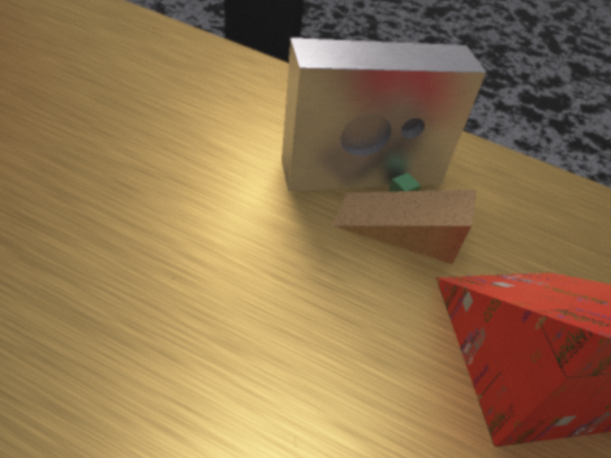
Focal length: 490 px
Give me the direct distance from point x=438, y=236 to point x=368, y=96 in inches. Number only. 5.1
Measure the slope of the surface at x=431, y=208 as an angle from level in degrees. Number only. 24
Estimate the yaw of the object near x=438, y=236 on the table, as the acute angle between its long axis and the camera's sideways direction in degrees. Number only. 20
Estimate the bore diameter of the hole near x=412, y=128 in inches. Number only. 0.9
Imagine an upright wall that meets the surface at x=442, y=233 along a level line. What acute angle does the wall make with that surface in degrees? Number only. 0
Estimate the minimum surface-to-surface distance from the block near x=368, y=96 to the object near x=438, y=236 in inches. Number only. 0.2
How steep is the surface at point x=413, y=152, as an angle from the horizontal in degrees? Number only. 90
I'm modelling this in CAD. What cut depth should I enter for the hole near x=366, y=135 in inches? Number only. 0.3
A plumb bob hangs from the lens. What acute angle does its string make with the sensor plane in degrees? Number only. 47
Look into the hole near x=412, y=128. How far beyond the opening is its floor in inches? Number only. 0.5
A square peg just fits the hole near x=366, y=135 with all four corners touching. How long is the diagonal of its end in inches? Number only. 1.8
